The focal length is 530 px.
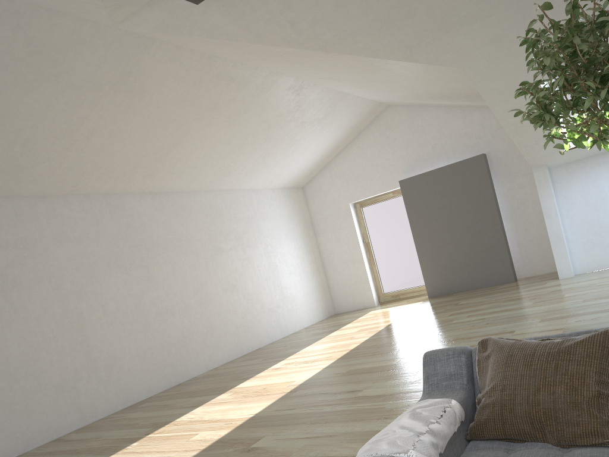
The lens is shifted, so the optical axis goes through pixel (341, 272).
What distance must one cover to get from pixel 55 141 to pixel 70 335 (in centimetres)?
224

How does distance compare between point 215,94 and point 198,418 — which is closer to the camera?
point 198,418

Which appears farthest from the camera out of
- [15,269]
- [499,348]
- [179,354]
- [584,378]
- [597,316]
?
[179,354]

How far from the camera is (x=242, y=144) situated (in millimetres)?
8025

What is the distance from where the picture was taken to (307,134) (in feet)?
29.6

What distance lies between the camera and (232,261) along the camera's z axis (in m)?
8.89

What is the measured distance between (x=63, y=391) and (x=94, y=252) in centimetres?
177

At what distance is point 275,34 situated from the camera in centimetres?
496

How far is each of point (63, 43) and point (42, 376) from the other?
3543 millimetres

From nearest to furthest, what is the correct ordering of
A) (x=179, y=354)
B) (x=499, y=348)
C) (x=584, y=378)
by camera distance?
(x=584, y=378) < (x=499, y=348) < (x=179, y=354)

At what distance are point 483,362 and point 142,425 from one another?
4.47m

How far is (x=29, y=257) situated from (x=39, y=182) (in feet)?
2.83

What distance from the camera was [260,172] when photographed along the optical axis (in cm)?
926

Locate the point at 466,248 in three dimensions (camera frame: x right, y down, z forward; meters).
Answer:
(2.21, -0.42, 9.31)

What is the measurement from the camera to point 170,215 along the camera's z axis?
7951mm

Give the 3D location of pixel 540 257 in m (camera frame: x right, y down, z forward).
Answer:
(3.41, -0.26, 9.01)

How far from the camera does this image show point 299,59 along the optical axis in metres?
5.76

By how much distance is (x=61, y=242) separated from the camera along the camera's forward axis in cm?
641

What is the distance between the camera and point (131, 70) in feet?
17.6

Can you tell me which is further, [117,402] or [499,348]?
[117,402]

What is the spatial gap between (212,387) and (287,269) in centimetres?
393

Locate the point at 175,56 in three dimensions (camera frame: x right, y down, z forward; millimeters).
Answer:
(-1742, -2261, 5542)

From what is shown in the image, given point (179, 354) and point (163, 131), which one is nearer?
point (163, 131)
